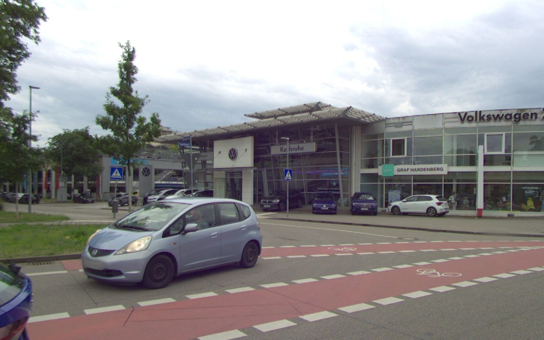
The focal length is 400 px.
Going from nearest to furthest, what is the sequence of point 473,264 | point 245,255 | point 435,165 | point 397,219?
point 245,255
point 473,264
point 397,219
point 435,165

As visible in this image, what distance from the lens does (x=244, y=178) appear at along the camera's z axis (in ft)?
123

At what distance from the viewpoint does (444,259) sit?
32.2ft

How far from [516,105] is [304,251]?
962 inches

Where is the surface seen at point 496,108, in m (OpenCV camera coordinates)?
(15.70, -4.10, 28.74)

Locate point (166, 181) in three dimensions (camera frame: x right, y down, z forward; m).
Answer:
(-19.71, 1.99, 74.48)

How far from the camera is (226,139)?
129 ft

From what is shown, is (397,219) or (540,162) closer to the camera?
(397,219)

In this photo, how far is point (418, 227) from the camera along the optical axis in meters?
19.9

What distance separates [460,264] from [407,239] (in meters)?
5.14

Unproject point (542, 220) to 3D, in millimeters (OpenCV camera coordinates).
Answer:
(15780, 2865, 23690)

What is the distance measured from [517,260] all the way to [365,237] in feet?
19.3

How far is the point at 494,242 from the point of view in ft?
44.1

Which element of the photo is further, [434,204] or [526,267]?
[434,204]

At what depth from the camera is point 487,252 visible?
1099cm

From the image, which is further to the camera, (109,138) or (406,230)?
(406,230)

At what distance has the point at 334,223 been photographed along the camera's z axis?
2215cm

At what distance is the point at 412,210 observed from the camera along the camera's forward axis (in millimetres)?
27804

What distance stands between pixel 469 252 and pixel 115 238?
30.8 feet

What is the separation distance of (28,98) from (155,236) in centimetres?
2640

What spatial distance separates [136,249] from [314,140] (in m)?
35.0

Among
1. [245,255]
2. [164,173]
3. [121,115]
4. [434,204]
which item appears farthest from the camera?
[164,173]

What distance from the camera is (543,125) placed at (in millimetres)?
28985
